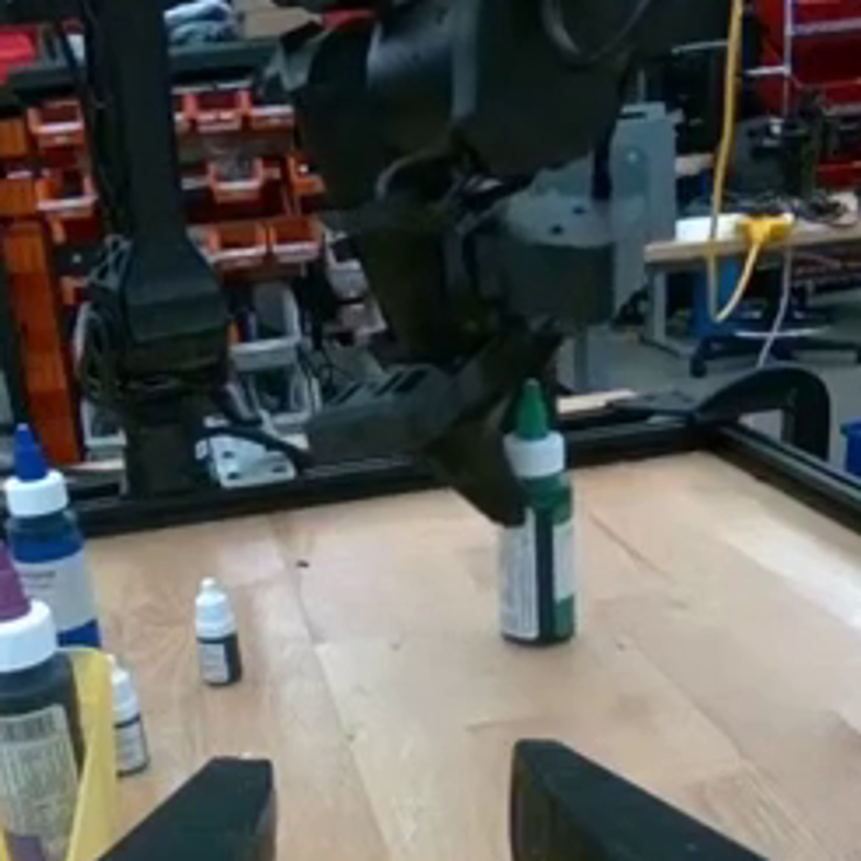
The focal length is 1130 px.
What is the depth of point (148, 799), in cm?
43.8
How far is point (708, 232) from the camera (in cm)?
233.7
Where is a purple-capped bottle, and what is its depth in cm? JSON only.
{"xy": [19, 666], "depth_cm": 34.9}
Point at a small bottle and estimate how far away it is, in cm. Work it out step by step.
Position in the image: (540, 537)
Edge pixels: (529, 383), (539, 642)
Size in the image = √((539 - 529)² + (642 - 383)²) = 259 px
Physical size ≈ 11.8 cm
Distance = focal length × physical size / size in the image = 1130 × 11.8 / 259 = 51.5 cm
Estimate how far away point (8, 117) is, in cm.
239.2
